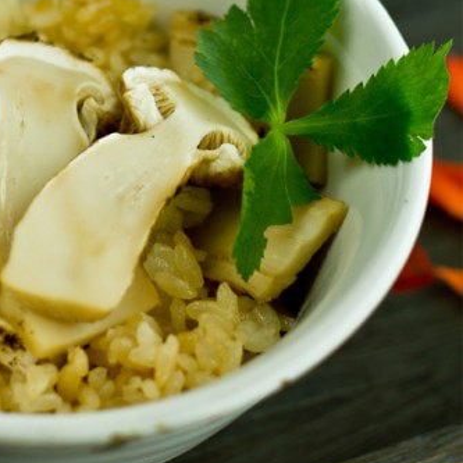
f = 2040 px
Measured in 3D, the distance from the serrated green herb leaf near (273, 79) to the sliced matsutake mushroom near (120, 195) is 32 millimeters.
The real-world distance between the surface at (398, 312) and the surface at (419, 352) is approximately 9 millimeters.
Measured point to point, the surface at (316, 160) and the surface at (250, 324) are 33 millimeters apart.
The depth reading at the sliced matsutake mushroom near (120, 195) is 309 millimeters.
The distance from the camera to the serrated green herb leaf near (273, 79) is 320 millimeters.
